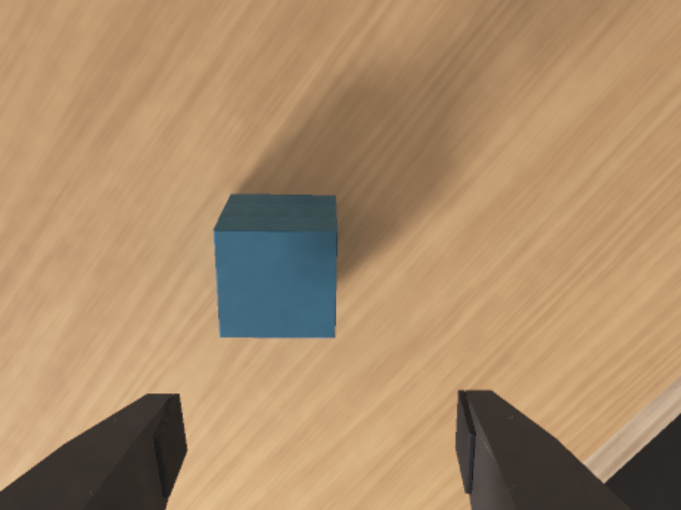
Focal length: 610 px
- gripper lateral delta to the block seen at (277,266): 1.2 cm left
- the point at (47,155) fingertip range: 10.8 cm
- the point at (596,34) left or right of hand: right
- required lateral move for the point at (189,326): left
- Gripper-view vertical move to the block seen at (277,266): up
